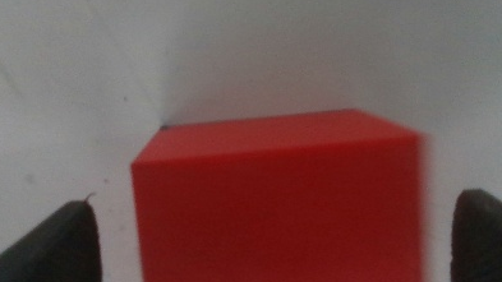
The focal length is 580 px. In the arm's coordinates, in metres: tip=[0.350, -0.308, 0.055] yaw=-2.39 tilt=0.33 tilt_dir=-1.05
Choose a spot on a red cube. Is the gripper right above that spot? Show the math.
Red cube: pixel (276, 211)
Where the gripper would land: (281, 232)
Error right in the image: about -0.001 m
Error up in the image: about 0.008 m
Image right, in the arm's axes = (cos(yaw), sin(yaw)) = (cos(-2.39), sin(-2.39)) = (-0.731, -0.683)
Image up, in the arm's axes = (-sin(yaw), cos(yaw)) = (0.683, -0.731)
Move = error right * image right + error up * image up = -0.001 * (-0.731, -0.683) + 0.008 * (0.683, -0.731) = (0.006, -0.005) m
New position = tip + move = (0.350, -0.308) + (0.006, -0.005) = (0.356, -0.313) m
Length of the move = sqrt(0.006^2 + (-0.005)^2) = 0.008 m
Lined up (within 0.02 m)? 0.008 < 0.02, so yes
